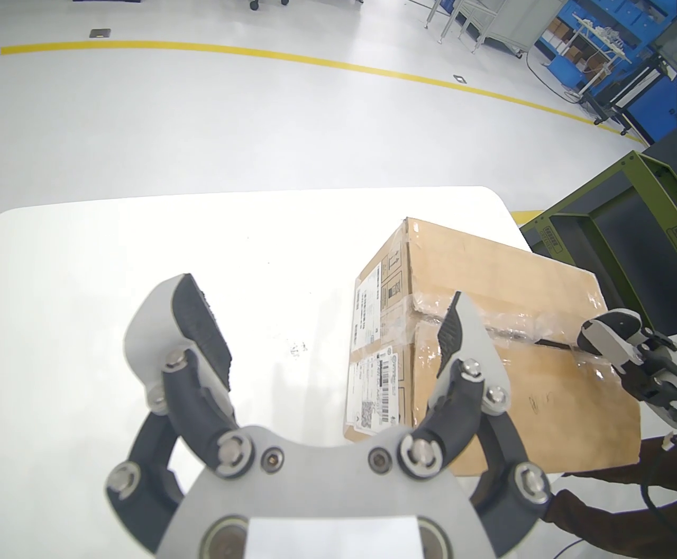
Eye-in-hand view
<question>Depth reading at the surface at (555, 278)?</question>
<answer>The camera is 0.31 m from the surface at (555, 278).</answer>
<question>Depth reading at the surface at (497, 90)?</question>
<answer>The camera is 2.48 m from the surface at (497, 90).</answer>
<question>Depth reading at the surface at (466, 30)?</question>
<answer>The camera is 2.99 m from the surface at (466, 30).</answer>
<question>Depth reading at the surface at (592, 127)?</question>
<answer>The camera is 3.02 m from the surface at (592, 127).</answer>
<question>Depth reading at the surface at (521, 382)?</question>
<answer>The camera is 0.23 m from the surface at (521, 382).</answer>
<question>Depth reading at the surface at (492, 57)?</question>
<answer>The camera is 2.87 m from the surface at (492, 57).</answer>
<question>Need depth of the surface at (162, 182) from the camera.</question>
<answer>I'd estimate 1.10 m.</answer>
